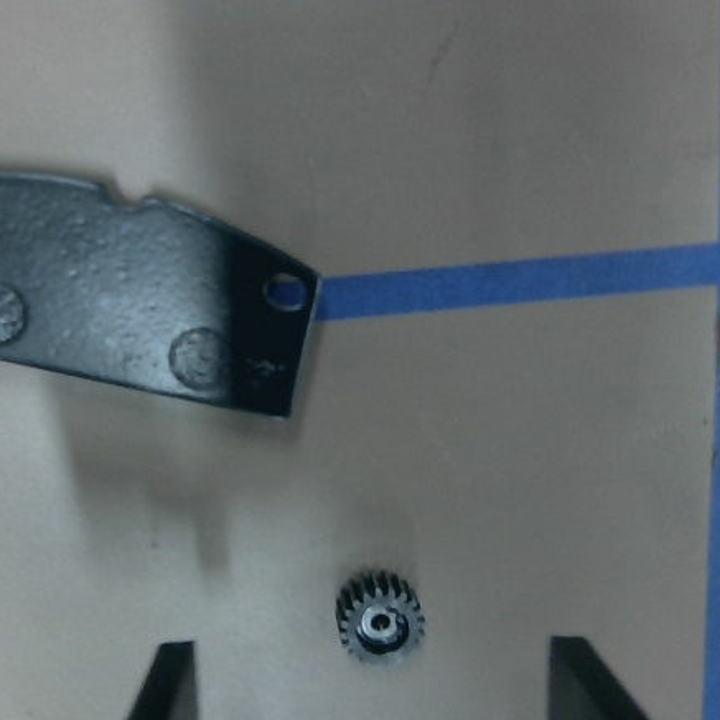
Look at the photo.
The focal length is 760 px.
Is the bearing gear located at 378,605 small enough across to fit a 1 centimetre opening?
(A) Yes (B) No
B
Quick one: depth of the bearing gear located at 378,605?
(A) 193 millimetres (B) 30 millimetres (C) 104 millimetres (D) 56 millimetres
A
